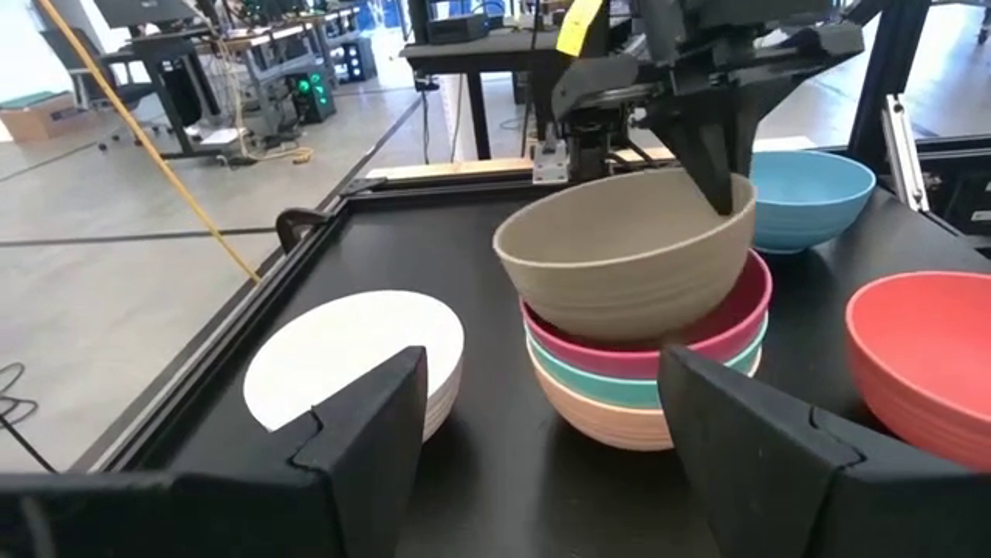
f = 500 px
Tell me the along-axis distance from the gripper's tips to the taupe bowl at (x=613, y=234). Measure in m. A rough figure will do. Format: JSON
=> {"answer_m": 0.26}
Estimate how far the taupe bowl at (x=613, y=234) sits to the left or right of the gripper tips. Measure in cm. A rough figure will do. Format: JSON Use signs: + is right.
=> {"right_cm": 7}
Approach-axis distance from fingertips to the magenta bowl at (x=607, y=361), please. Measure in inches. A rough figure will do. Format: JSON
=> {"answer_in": 5}
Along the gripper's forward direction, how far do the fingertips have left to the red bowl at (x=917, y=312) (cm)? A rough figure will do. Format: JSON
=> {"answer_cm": 23}
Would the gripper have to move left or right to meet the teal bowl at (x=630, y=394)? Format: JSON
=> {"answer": "right"}
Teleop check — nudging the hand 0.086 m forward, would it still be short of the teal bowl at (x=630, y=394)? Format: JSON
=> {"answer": true}
